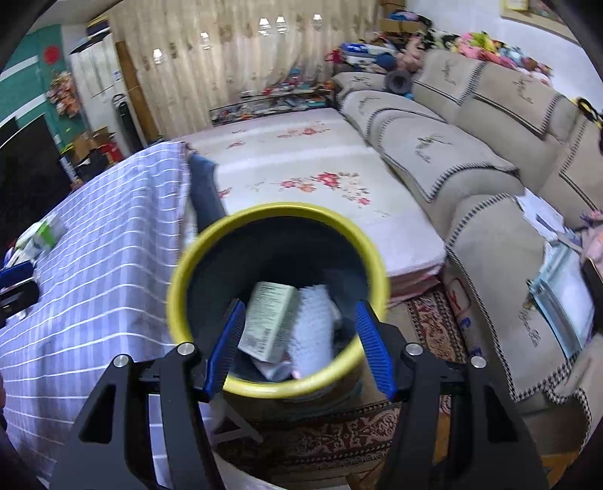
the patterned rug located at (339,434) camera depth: 58.4 cm
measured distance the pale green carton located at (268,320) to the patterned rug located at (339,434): 61.4 cm
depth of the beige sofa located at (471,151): 74.4 cm
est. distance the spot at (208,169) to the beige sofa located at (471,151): 102.3 cm
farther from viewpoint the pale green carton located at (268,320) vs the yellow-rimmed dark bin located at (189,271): The pale green carton
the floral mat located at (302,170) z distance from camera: 125.2 cm
